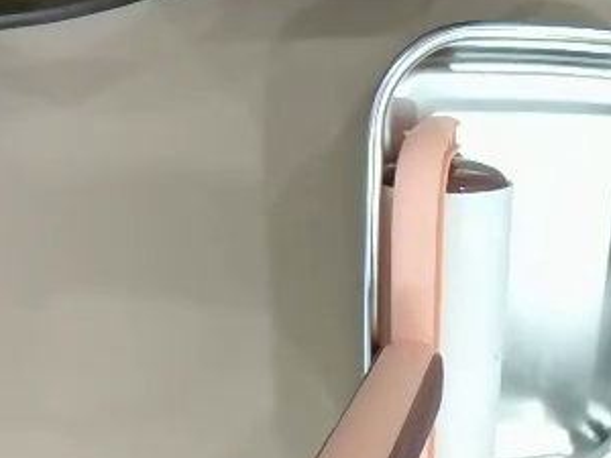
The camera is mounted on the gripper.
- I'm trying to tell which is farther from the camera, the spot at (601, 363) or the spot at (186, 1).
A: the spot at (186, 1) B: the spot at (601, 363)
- B
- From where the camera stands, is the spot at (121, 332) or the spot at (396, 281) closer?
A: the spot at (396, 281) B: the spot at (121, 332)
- A
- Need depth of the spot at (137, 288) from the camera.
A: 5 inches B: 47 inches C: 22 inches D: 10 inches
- D
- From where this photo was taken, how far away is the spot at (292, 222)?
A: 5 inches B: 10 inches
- B
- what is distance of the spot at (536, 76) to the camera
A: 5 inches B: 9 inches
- B
